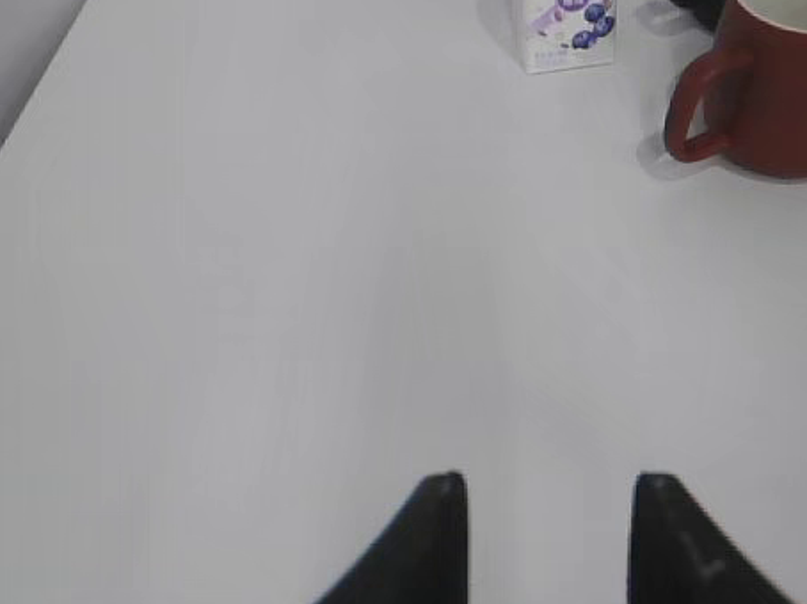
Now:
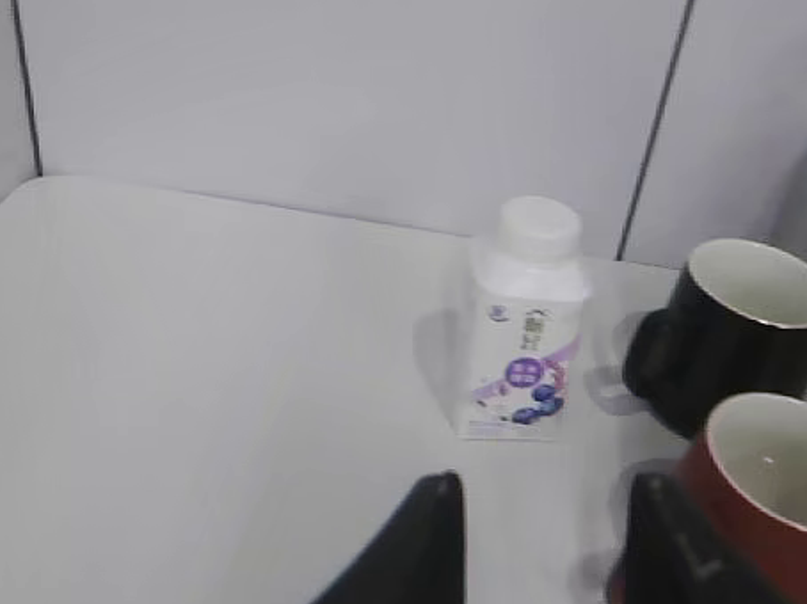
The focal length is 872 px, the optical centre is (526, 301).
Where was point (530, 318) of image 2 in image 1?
out of view
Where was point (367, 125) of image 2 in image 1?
out of view
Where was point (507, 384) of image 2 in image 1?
[561, 9]
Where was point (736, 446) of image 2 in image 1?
[766, 7]
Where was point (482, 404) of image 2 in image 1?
[543, 34]
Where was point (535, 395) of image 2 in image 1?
[588, 16]
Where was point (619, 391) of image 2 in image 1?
[668, 18]
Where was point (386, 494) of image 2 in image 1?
[477, 120]
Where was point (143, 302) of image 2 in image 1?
[243, 22]
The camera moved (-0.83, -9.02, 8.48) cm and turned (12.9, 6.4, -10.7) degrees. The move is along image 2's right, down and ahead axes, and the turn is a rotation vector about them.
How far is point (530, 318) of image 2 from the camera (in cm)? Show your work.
Match in image 1: out of view, so can't triangulate
Estimated depth ≈ 40.9 cm
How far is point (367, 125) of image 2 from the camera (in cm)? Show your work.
Match in image 1: out of view, so can't triangulate
Estimated depth ≈ 56.9 cm
